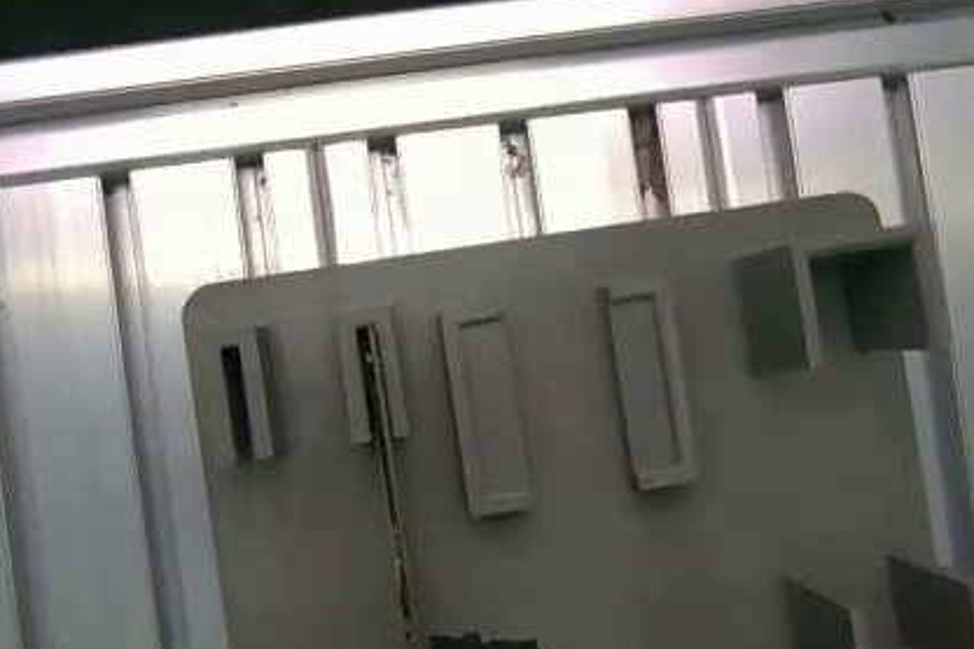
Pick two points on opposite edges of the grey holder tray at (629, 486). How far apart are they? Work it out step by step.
Actual size: about 20.5 cm
Edges: (227, 606), (923, 506)
Size in pixels = sqrt((923 - 227)^2 + (606 - 506)^2) = 703 px
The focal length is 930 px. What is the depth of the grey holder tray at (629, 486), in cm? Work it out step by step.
Distance from the camera = focal length * actual size / size in pixels = 930 * 20.5 / 703 = 27.1 cm
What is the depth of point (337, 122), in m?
0.277
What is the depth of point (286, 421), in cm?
26.5
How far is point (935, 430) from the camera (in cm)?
28.0
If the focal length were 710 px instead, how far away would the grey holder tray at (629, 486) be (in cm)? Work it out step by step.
Distance from the camera = focal length * actual size / size in pixels = 710 * 20.5 / 703 = 20.7 cm
